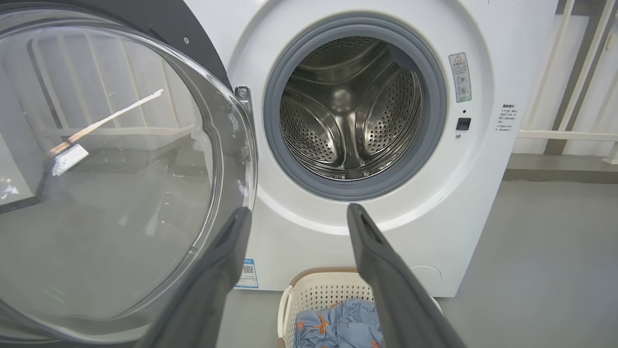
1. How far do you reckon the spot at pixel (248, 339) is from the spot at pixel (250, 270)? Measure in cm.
14.3 cm
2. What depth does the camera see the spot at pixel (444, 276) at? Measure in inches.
22.7 in.
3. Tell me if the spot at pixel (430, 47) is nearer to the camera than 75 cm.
Yes
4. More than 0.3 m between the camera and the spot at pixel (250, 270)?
Yes
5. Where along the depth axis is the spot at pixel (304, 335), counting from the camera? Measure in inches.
It's 19.8 in away.
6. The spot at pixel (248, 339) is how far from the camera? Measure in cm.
54.0 cm.
